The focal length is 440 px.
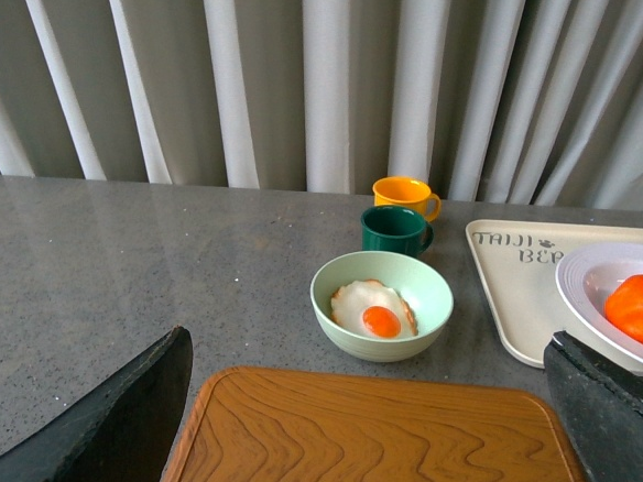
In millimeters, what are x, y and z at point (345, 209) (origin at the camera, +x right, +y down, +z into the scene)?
(35, -46, 656)

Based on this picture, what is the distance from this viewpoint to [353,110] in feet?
2.053

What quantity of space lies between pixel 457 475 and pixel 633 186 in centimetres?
55.9

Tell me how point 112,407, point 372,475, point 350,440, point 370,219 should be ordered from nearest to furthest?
point 112,407, point 372,475, point 350,440, point 370,219

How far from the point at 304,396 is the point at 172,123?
19.23 inches

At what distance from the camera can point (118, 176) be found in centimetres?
74.9

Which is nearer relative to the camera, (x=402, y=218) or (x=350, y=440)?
(x=350, y=440)

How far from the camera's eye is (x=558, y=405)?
93 millimetres

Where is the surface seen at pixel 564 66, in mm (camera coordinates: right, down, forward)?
(306, -220, 551)

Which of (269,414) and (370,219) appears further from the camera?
(370,219)

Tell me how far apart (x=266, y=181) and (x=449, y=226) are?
0.295 metres

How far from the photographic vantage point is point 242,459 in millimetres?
303

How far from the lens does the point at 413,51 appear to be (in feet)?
1.883

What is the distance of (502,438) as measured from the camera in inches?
12.62

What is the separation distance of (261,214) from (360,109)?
208 mm

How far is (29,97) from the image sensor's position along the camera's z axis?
2.289ft

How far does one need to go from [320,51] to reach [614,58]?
0.372 metres

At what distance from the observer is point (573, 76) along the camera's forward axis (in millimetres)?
556

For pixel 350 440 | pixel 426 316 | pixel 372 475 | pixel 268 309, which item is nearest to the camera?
pixel 372 475

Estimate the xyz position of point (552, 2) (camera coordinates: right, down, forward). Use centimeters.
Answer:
(26.8, -27.7, 51.1)

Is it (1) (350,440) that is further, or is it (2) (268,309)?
(2) (268,309)

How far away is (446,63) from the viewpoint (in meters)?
0.590

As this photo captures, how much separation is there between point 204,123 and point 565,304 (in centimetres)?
56.6
